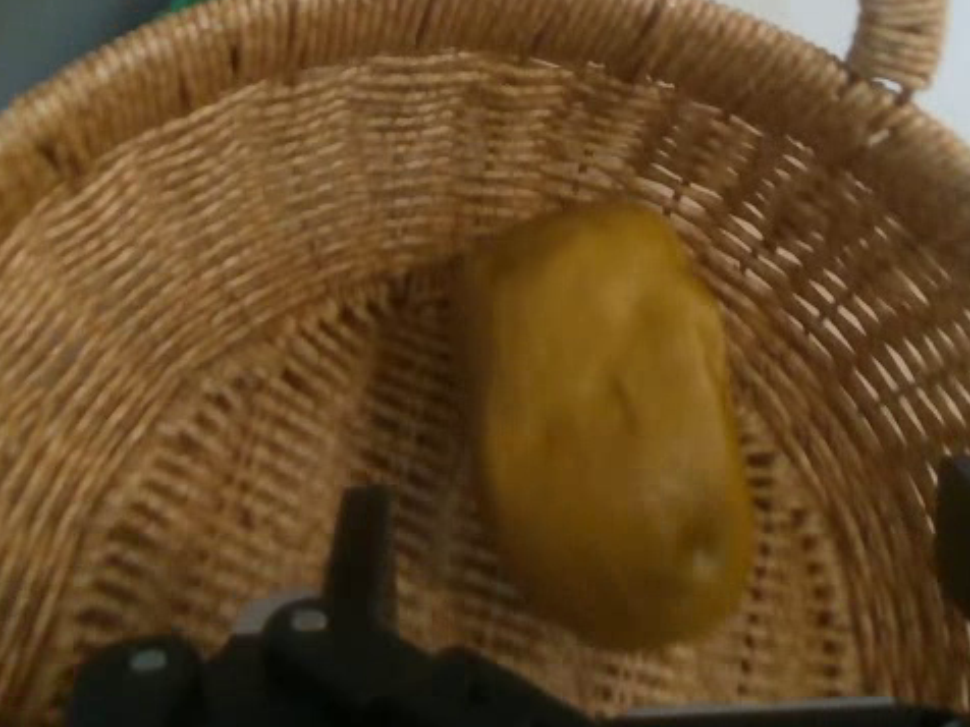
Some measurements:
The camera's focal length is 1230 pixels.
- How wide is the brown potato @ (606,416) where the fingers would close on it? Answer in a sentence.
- The span of the brown potato @ (606,416) from edge to edge is 5 cm.
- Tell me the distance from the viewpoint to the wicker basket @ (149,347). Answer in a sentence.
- The wicker basket @ (149,347) sits 27 cm from the camera.
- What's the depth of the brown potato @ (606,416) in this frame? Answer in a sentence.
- From where the picture was taken, the brown potato @ (606,416) is about 25 cm away.
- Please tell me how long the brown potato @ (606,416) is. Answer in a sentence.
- The longest measurement of the brown potato @ (606,416) is around 10 cm.
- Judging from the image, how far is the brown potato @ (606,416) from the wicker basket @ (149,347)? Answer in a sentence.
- The 3D distance between the brown potato @ (606,416) and the wicker basket @ (149,347) comes to 10 cm.
